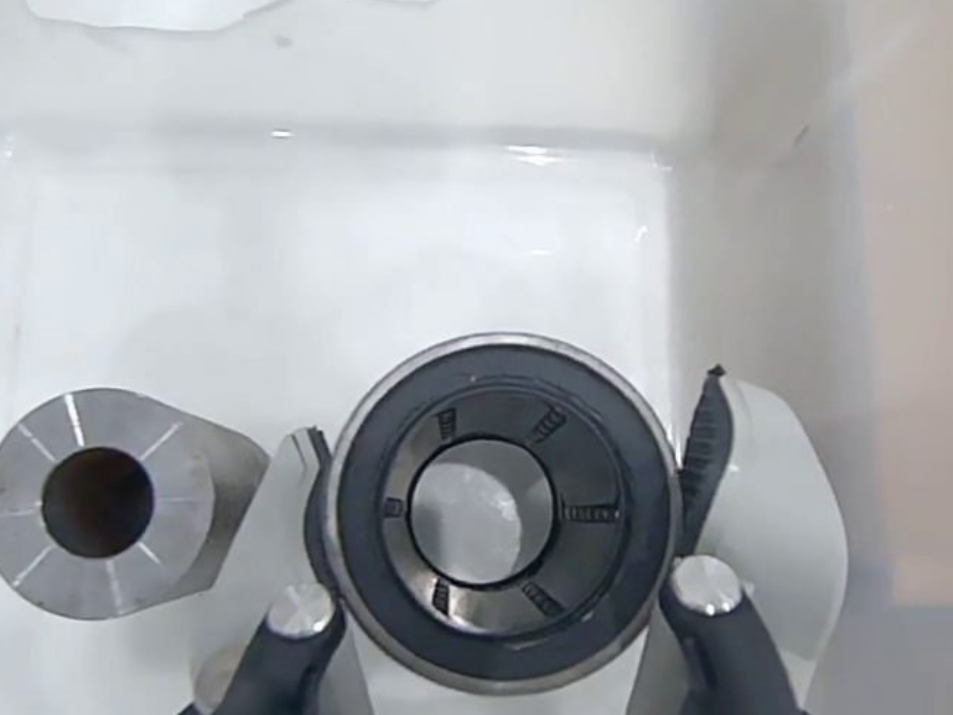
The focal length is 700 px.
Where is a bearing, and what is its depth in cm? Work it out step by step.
Location: (503, 624)
Endpoints: (499, 334), (499, 693)
Apparent span = 693 - 334 = 359 px
Physical span ≈ 4.9 cm
Depth = focal length * physical span / apparent span = 700 * 4.9 / 359 = 9.6 cm
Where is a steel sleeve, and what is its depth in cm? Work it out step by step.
Location: (94, 520)
Endpoints: (64, 616), (155, 400)
Apparent span = sqrt((155 - 64)^2 + (616 - 400)^2) = 234 px
Physical span ≈ 3.7 cm
Depth = focal length * physical span / apparent span = 700 * 3.7 / 234 = 11.1 cm
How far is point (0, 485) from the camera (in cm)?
11.1
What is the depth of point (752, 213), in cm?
14.7
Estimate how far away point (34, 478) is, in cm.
11.2
